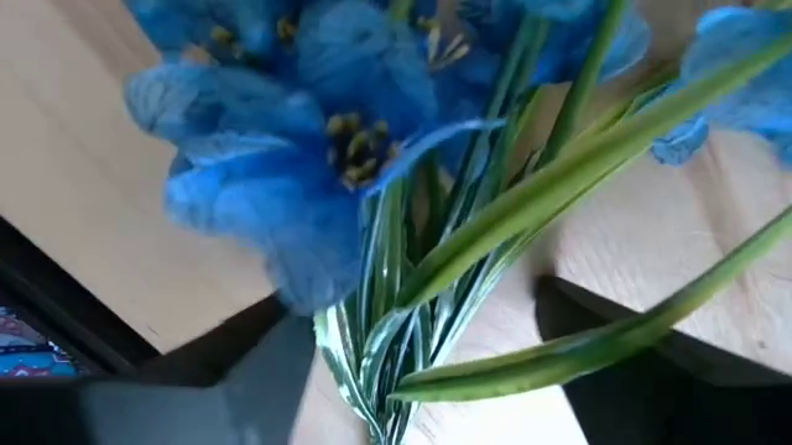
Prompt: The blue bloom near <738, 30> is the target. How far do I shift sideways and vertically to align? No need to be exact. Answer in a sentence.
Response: The in-plane displacement between the gripper axis and the blue bloom near <738, 30> amounts to 56 mm right and 63 mm up.

